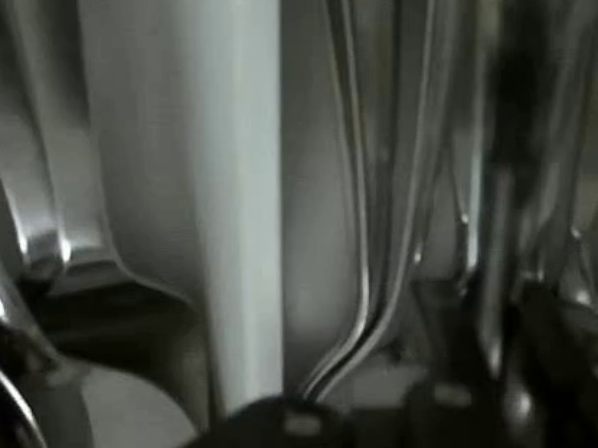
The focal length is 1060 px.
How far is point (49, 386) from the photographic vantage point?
0.692 ft

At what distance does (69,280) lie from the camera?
0.204m

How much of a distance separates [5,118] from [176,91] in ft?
0.103

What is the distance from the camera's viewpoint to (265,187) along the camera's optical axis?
0.575 ft

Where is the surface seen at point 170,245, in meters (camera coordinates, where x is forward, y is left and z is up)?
(0.212, 0.026, -0.004)

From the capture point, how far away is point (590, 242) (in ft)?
0.719

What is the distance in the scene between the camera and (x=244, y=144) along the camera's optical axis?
6.67 inches

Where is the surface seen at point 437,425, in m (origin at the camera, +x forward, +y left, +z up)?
(0.121, -0.016, -0.023)

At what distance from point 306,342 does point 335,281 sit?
15 mm

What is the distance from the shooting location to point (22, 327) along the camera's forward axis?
0.675ft

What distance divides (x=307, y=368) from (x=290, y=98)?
6.1 centimetres

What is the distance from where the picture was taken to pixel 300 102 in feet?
0.656

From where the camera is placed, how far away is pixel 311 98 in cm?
20.0

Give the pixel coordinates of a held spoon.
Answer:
(523, 2)

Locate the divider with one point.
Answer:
(232, 32)
